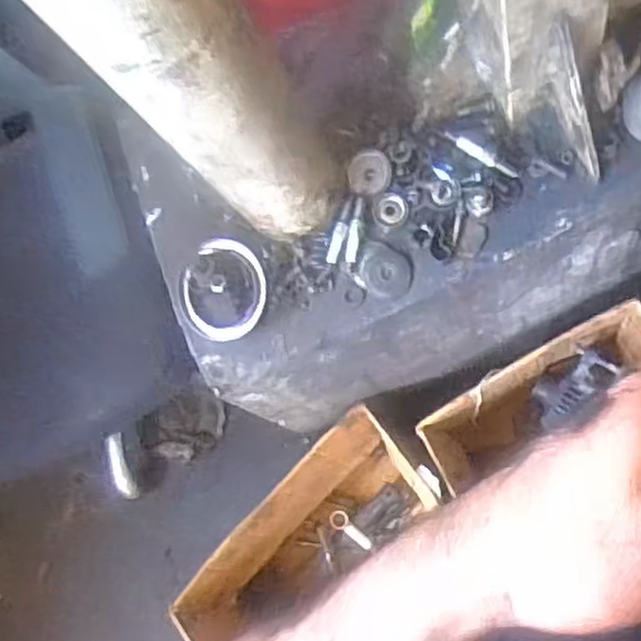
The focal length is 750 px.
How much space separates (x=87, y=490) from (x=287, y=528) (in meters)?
0.588

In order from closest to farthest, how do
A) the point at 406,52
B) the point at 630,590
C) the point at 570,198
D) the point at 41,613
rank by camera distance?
the point at 630,590 < the point at 570,198 < the point at 406,52 < the point at 41,613

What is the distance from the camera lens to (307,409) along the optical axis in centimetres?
102.4

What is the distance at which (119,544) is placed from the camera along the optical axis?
1.668 m

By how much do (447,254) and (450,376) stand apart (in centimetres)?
37.8

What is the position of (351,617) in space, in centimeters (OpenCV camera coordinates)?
(0.9, 9.1, 22.2)

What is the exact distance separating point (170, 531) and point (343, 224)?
98.5 centimetres

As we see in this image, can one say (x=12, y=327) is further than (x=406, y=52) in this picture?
Yes

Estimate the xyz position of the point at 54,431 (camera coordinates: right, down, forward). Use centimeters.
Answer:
(-51.9, 22.8, 157.0)

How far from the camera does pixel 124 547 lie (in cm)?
168.4

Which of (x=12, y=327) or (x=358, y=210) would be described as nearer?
(x=358, y=210)

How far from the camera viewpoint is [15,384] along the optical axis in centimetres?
154.0

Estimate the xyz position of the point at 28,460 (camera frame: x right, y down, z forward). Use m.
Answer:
(-0.558, 0.279, 1.535)

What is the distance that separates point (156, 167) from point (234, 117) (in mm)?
327

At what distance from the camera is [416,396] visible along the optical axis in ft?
3.653

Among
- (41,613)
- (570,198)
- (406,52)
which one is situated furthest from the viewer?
(41,613)

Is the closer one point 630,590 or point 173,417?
point 630,590

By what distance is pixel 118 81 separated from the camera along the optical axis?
21.30 inches

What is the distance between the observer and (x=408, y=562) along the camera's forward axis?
0.713 ft

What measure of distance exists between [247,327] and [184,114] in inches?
11.48

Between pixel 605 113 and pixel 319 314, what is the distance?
1.147 ft

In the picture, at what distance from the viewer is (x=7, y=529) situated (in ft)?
5.030

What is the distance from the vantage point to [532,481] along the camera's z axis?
0.210 m
